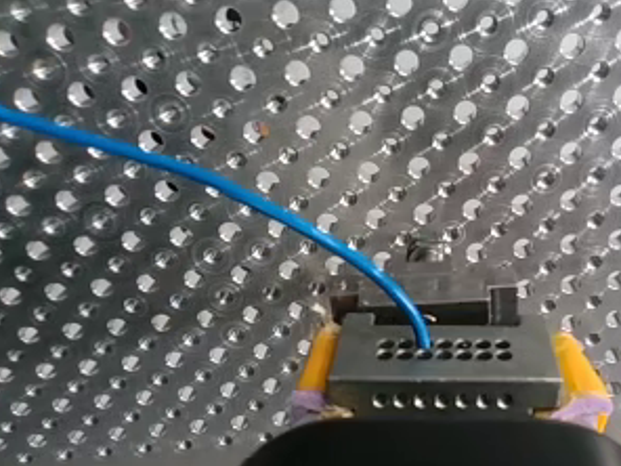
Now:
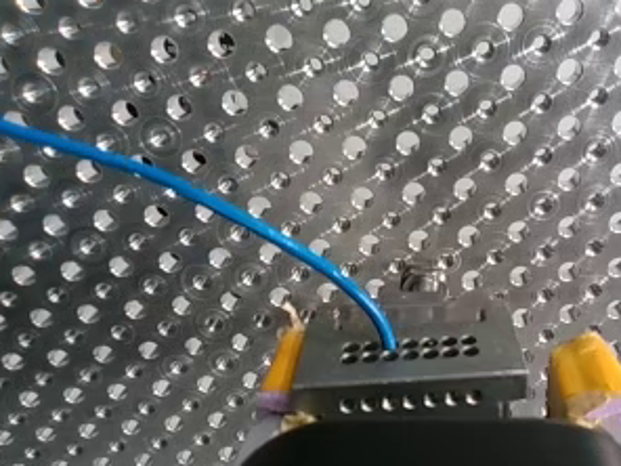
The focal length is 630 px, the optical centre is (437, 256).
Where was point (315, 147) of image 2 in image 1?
[322, 123]
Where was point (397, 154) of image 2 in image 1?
[403, 129]
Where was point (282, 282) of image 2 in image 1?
[290, 255]
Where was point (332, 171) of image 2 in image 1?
[339, 145]
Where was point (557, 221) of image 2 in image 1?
[559, 194]
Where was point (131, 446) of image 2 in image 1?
[145, 416]
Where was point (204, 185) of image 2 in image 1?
[213, 162]
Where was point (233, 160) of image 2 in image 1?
[242, 135]
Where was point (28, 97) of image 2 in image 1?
[38, 74]
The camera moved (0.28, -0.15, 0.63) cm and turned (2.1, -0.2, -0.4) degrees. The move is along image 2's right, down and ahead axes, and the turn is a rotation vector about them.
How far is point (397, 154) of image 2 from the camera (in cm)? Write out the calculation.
Same point in image 1: (403, 129)
Lens distortion: small
With the camera's turn undone = (403, 129) rotated by (-2.1, 0.2, 0.4) degrees = (406, 153)
Shift in x = 406 - 397 = 9 px, too small to triangulate
Depth by eye ≈ 23.6 cm
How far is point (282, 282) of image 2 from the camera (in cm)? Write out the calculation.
Same point in image 1: (290, 255)
Lens distortion: small
With the camera's turn undone = (290, 255) rotated by (-2.1, 0.2, 0.4) degrees = (292, 277)
Shift in x = 292 - 282 = 10 px
Pixels from centre = 292 - 437 = -145 px
Depth = (focal length × move right - pixels from centre × move ahead) / shift = (630 × 0.28 - (-145) × 0.63) / 10 = (176.4 - (-91.35)) / 10 = 267.75 / 10 = 26.8 cm
